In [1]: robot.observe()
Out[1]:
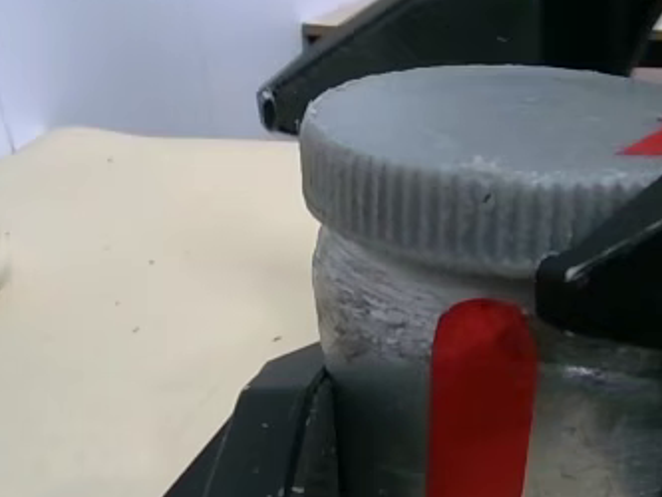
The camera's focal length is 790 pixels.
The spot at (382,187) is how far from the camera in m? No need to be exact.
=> 0.07 m
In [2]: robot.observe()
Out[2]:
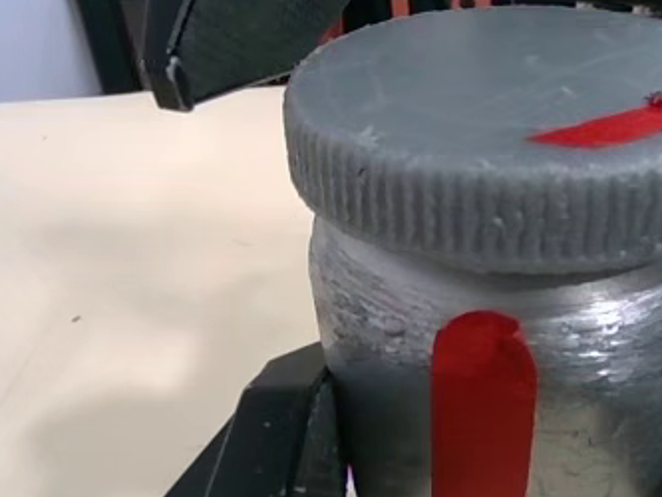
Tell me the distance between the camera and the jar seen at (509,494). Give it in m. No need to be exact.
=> 0.07 m
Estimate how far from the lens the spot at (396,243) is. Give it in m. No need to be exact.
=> 0.06 m
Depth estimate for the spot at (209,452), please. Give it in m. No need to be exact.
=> 0.07 m
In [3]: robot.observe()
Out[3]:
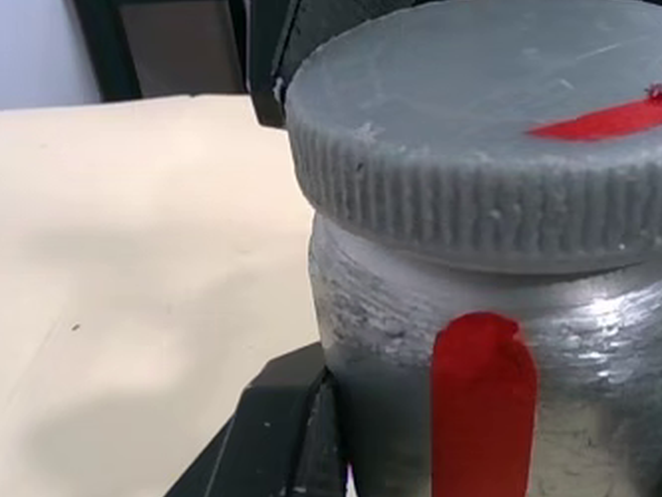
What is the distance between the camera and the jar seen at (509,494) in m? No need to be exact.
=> 0.07 m
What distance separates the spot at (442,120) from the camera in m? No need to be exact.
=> 0.07 m
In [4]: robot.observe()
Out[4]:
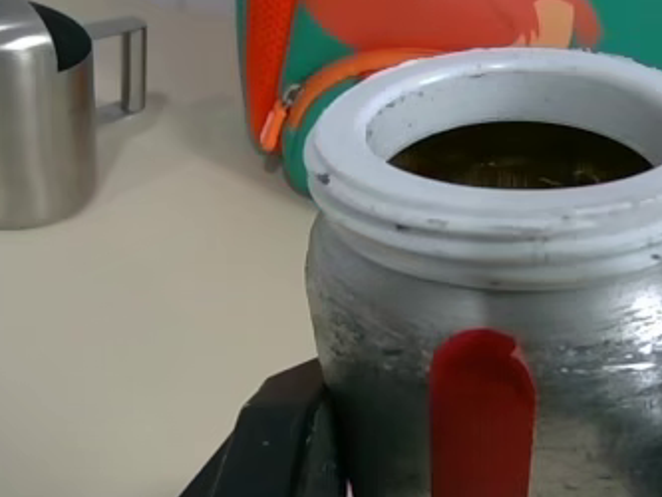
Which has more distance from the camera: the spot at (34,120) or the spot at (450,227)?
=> the spot at (34,120)
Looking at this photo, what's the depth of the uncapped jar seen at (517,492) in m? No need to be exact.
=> 0.07 m
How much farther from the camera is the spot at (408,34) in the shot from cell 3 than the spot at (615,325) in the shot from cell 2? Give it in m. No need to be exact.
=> 0.02 m
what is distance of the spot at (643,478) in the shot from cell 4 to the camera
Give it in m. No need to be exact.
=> 0.07 m
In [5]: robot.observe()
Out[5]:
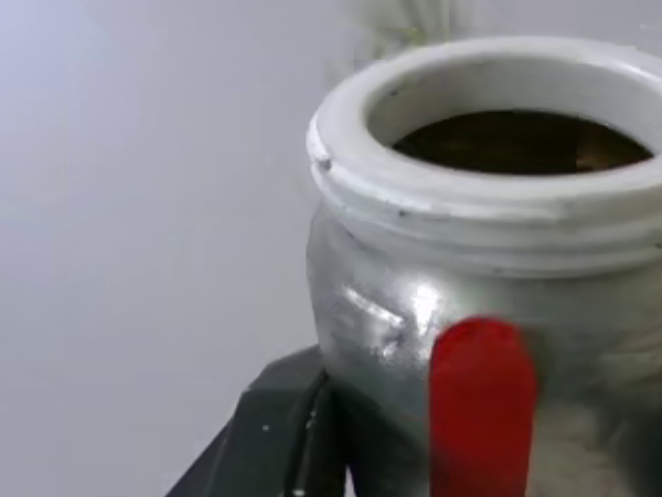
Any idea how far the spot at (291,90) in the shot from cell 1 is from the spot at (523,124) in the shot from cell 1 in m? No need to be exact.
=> 0.04 m
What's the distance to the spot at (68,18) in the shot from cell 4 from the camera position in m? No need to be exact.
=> 0.34 m
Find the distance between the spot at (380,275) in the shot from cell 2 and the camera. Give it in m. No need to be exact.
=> 0.07 m
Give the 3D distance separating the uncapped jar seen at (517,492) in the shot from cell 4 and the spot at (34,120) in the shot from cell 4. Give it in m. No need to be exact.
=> 0.30 m
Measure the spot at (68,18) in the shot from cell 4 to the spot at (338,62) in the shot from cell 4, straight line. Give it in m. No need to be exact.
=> 0.11 m
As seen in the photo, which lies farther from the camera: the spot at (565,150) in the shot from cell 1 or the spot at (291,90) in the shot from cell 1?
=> the spot at (291,90) in the shot from cell 1
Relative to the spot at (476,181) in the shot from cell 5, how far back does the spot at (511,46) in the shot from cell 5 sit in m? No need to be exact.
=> 0.02 m
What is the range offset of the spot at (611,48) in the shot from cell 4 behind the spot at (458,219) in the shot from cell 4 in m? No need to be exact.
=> 0.31 m
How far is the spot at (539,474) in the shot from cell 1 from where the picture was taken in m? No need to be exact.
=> 0.07 m
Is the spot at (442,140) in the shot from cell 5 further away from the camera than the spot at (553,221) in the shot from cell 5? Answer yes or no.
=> yes
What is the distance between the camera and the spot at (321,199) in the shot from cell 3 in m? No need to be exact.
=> 0.07 m
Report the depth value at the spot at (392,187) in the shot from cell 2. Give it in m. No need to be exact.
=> 0.06 m
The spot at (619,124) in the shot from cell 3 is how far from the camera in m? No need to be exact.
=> 0.06 m
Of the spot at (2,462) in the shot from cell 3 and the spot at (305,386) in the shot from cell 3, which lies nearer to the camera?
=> the spot at (305,386) in the shot from cell 3
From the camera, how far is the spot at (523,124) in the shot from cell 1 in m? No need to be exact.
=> 0.08 m
